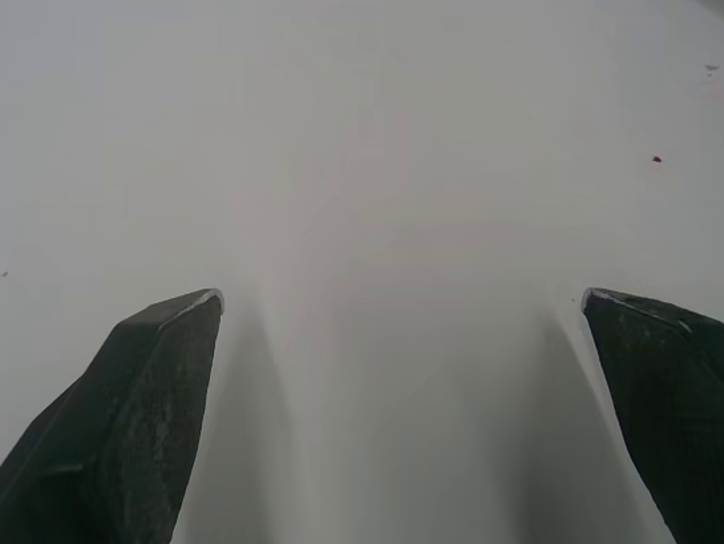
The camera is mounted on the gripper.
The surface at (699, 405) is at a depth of 6.9 centimeters.
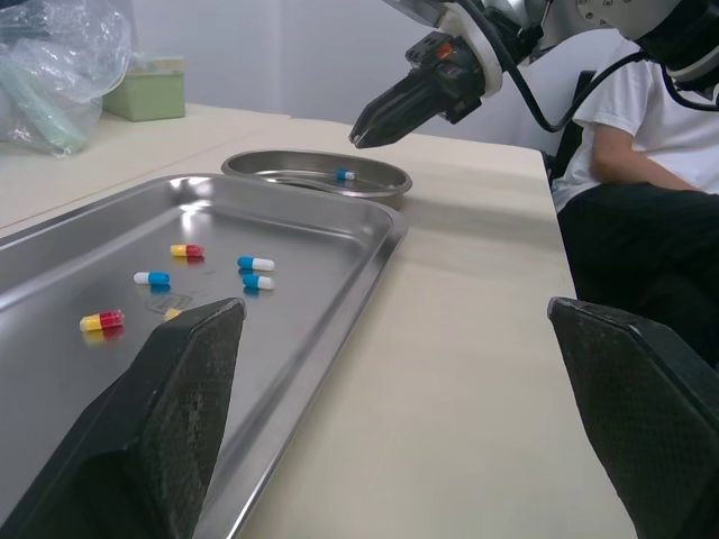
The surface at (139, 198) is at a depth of 33.4 centimeters.
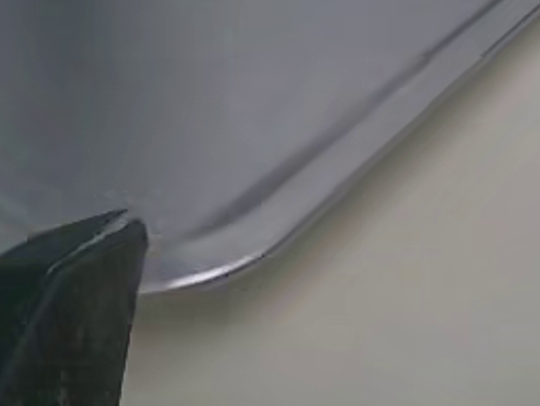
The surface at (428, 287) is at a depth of 20.0 centimeters.
